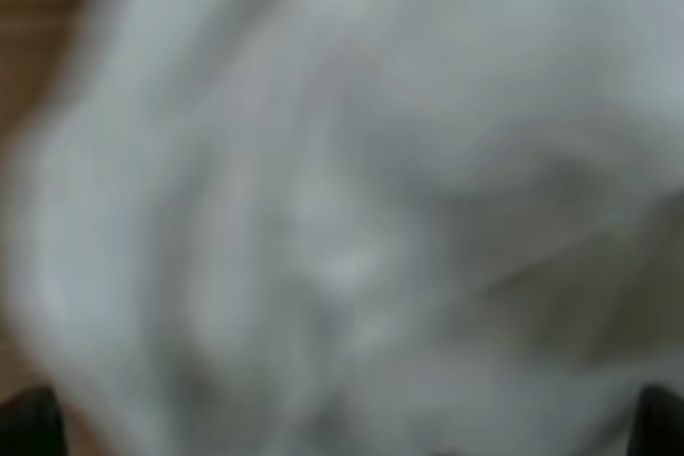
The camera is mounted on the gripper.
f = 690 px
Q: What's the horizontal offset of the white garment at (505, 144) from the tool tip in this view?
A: 40 mm to the right.
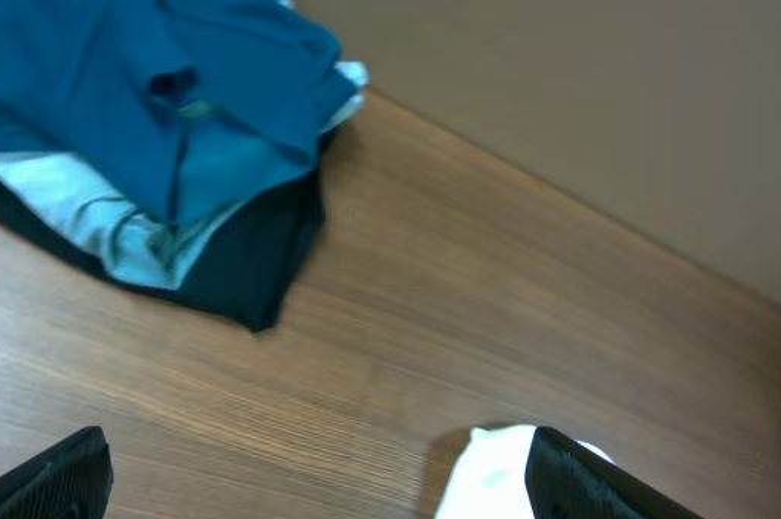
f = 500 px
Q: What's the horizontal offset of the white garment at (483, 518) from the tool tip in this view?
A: 126 mm to the right.
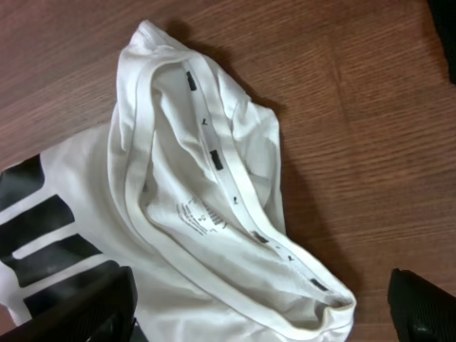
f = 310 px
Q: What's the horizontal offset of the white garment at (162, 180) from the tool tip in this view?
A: 67 mm to the left.
